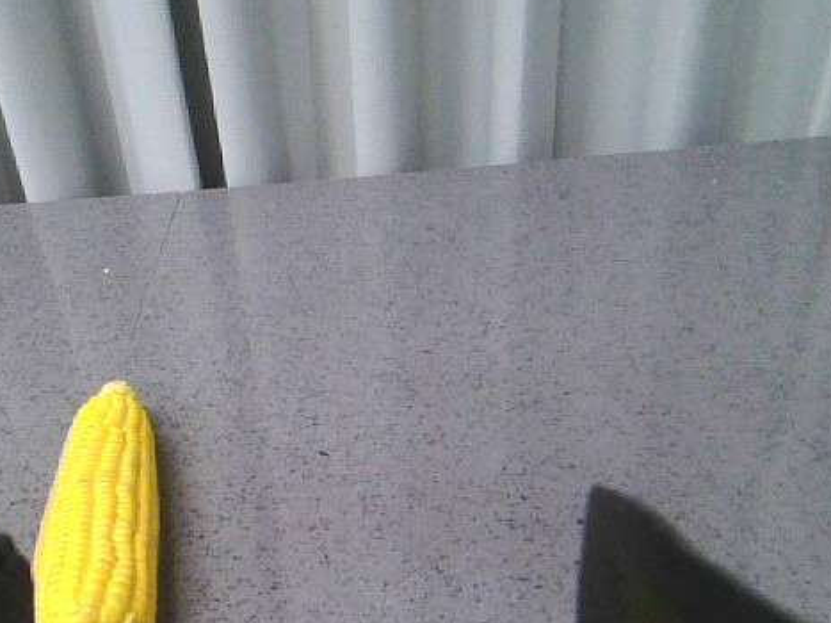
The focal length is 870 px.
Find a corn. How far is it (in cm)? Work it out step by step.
Location: (96, 547)
Edge pixels: (40, 536), (157, 536)
Size in the image = 157 - 40 = 117 px
Physical size: about 4.7 cm
Depth = focal length * physical size / size in the image = 870 * 4.7 / 117 = 34.9 cm
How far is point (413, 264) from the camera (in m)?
0.60
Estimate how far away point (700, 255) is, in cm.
57.5
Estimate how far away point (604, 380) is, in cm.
47.4
